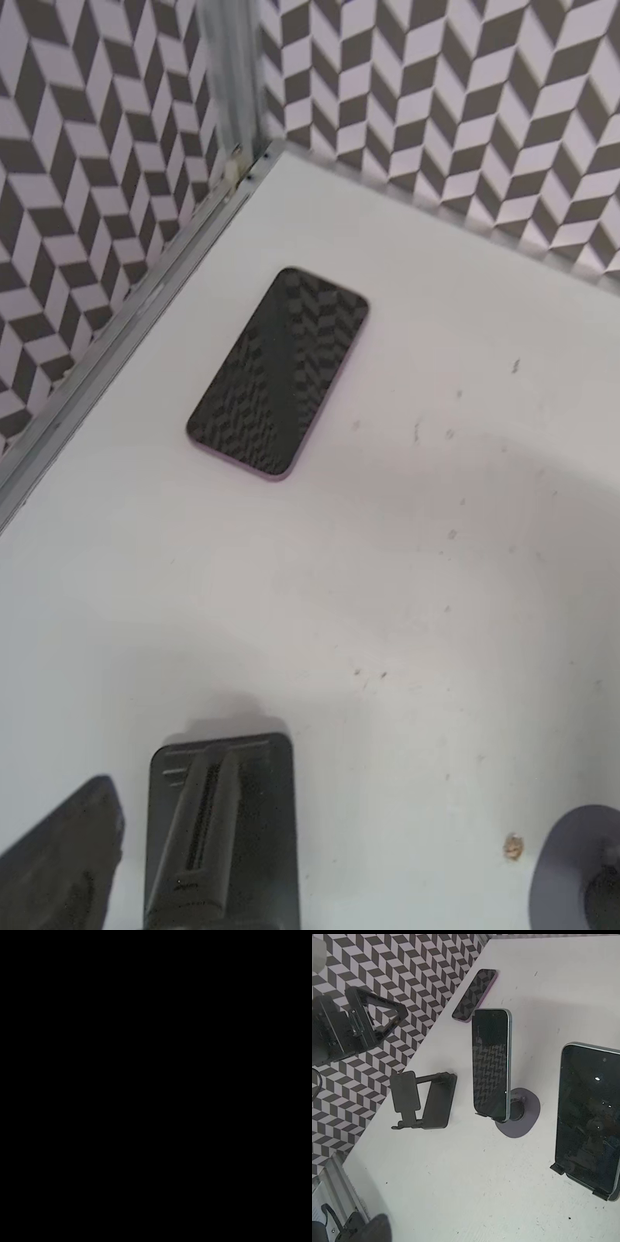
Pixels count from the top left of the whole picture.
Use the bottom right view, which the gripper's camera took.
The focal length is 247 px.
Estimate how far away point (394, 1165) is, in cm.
52.4
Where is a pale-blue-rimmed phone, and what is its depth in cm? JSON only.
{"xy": [491, 1064], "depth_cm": 35.1}
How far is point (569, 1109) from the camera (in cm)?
25.7
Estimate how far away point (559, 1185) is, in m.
0.35
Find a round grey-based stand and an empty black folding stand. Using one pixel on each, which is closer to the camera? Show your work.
Round grey-based stand: pixel (521, 1119), depth: about 41.7 cm
Empty black folding stand: pixel (439, 1102), depth: about 52.2 cm
Depths: 41.7 < 52.2
Closer: round grey-based stand
